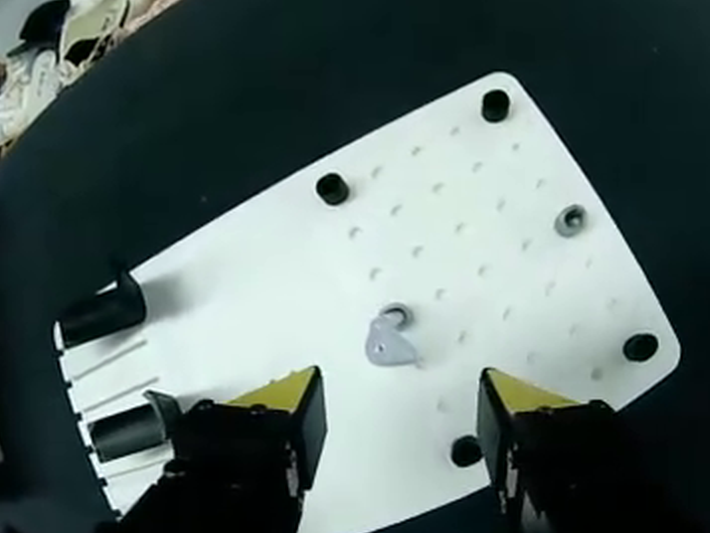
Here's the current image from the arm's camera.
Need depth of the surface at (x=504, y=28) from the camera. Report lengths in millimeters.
around 185 mm

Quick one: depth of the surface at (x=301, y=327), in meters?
around 0.18 m

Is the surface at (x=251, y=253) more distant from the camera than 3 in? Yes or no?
yes

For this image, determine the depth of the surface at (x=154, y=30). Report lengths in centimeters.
around 25 cm

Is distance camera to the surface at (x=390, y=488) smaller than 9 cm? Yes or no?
no

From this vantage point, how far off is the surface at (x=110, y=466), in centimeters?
around 19 cm

